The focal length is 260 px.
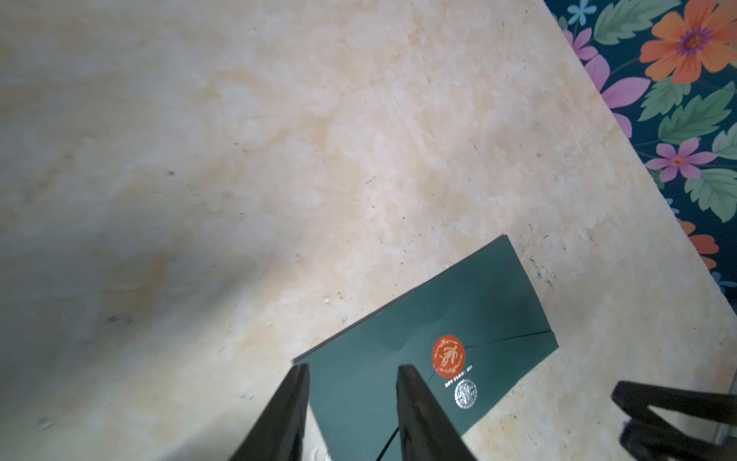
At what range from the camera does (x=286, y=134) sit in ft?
0.68

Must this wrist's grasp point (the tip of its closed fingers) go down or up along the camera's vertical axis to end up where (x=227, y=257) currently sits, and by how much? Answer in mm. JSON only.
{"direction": "up", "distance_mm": 33}

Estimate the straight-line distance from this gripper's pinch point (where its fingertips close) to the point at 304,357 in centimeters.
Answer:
9.5

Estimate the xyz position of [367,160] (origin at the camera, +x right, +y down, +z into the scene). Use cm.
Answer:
(0.8, -5.8, 22.5)

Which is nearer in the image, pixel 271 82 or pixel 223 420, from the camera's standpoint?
pixel 223 420

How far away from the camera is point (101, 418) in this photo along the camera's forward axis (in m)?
0.14

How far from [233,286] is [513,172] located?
0.945ft

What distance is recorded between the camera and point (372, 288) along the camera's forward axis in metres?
0.20

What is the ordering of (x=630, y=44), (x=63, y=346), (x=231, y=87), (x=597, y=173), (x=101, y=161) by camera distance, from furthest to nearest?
(x=630, y=44)
(x=597, y=173)
(x=231, y=87)
(x=101, y=161)
(x=63, y=346)

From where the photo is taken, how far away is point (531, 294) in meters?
0.25

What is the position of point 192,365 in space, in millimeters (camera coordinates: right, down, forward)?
(-102, 78, 158)

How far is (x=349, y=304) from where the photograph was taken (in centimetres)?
19.4

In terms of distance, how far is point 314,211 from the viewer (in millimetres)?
201

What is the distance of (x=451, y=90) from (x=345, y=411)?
29.5cm

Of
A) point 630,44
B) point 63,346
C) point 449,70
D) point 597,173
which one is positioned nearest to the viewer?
point 63,346

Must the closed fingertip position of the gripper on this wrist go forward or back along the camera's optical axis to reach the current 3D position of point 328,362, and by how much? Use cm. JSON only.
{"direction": "forward", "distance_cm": 8.5}

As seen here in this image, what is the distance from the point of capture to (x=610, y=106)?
394 millimetres

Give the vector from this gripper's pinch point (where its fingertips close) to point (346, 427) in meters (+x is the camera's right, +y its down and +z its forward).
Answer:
(-0.008, 0.074, 0.080)

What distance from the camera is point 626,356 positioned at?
275 mm

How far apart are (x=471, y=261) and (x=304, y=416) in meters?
0.19

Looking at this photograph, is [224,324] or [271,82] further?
[271,82]

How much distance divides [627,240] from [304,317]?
1.296ft

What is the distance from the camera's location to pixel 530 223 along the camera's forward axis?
0.27 m

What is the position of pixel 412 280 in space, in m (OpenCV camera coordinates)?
(0.045, 0.038, 0.214)

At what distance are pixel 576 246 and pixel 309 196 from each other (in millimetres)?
295

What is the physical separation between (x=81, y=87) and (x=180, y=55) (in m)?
0.07

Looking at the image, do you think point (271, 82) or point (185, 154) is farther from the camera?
point (271, 82)
